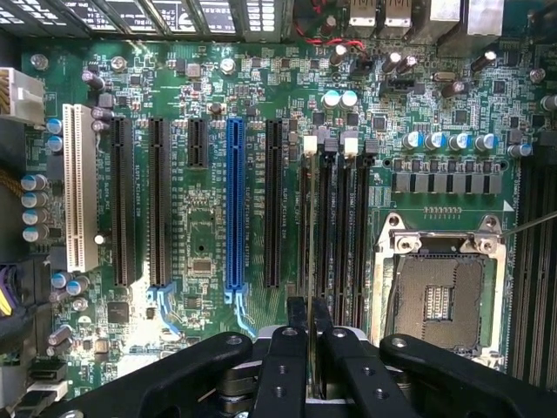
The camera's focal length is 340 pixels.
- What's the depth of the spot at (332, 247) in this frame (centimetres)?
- approx. 18.9 cm
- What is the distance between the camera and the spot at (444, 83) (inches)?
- approx. 7.3 in
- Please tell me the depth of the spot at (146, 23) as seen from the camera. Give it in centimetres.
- approx. 17.4 cm
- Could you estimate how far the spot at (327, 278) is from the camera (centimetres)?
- approx. 18.9 cm
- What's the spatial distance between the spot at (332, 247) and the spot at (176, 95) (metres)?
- approx. 0.118 m
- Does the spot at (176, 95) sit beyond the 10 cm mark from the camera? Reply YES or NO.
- YES
